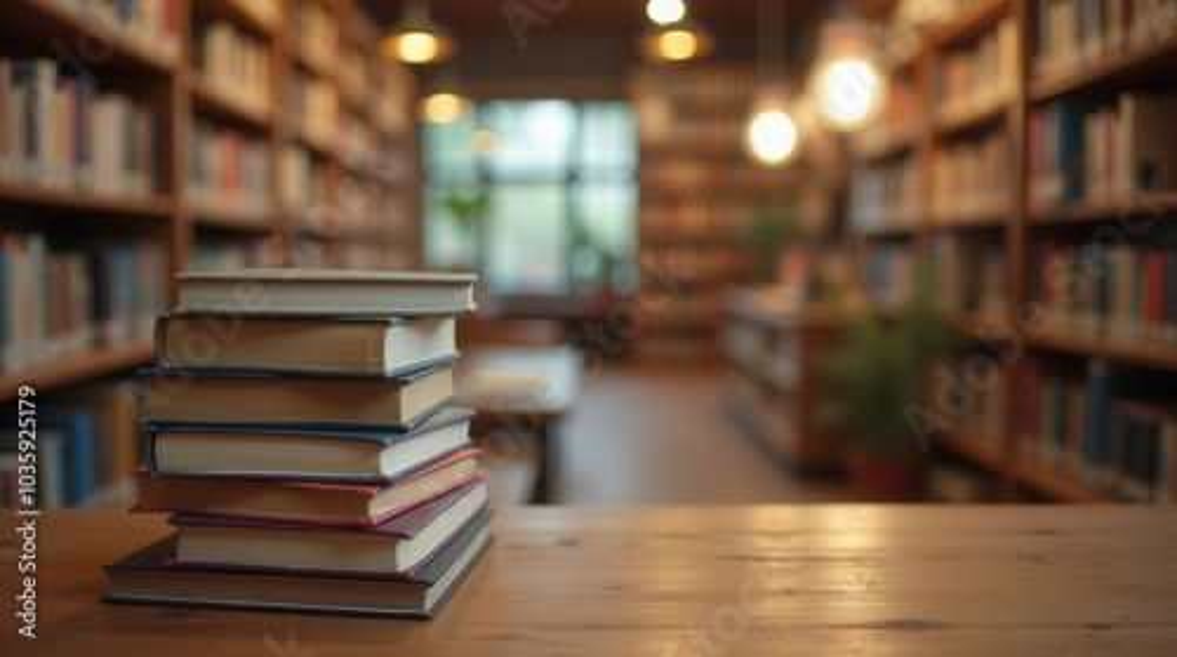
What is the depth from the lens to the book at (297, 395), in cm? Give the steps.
Opposite edges: (140, 403), (453, 395)
True size across the view: about 23.0 cm
Apparent size = sqrt((453 - 140)^2 + (403 - 395)^2) = 313 px
Focal length: about 970 px
Distance from the camera = focal length * true size / apparent size = 970 * 23.0 / 313 = 71.3 cm
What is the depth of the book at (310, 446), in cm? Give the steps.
Opposite edges: (147, 465), (470, 442)
True size across the view: about 23.6 cm
Apparent size = sqrt((470 - 147)^2 + (465 - 442)^2) = 324 px
Distance from the camera = focal length * true size / apparent size = 970 * 23.6 / 324 = 70.7 cm
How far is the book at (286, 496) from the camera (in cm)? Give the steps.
Opposite edges: (135, 500), (475, 478)
True size across the view: about 24.8 cm
Apparent size = sqrt((475 - 135)^2 + (500 - 478)^2) = 341 px
Distance from the camera = focal length * true size / apparent size = 970 * 24.8 / 341 = 70.5 cm
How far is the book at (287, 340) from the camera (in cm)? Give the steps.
Opposite edges: (154, 343), (456, 347)
True size across the view: about 22.0 cm
Apparent size = sqrt((456 - 154)^2 + (347 - 343)^2) = 302 px
Distance from the camera = focal length * true size / apparent size = 970 * 22.0 / 302 = 70.7 cm
